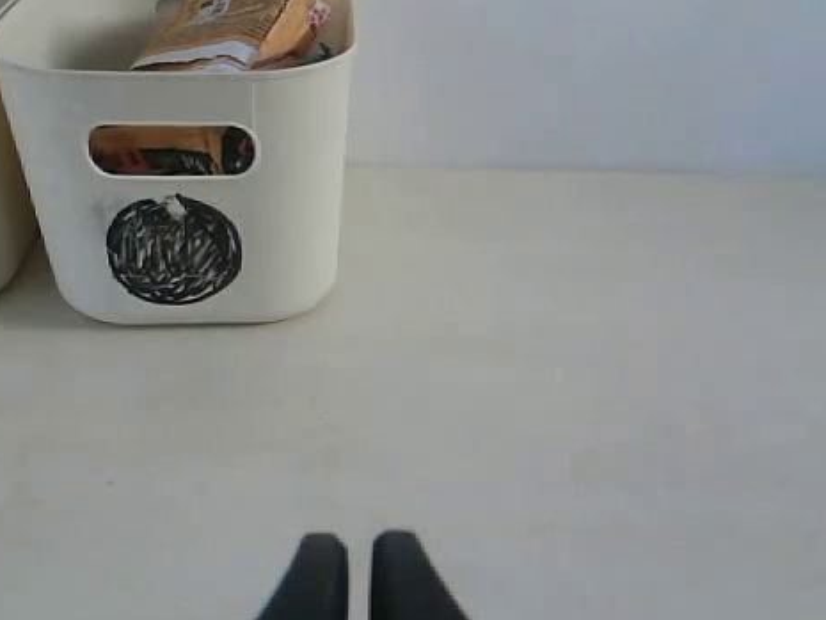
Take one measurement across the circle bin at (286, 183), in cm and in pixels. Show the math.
Real size ≈ 15.8 cm
Opposite edges: (18, 147), (345, 147)
Size in pixels = 345 − 18 = 327 px
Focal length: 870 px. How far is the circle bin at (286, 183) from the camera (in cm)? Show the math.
Distance from the camera = focal length × real size / size in pixels = 870 × 15.8 / 327 = 42.0 cm
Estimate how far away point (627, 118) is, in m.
0.648
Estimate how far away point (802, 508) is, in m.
0.381
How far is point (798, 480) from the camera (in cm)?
39.6
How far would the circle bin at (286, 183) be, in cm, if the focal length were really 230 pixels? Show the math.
Distance from the camera = focal length × real size / size in pixels = 230 × 15.8 / 327 = 11.1 cm
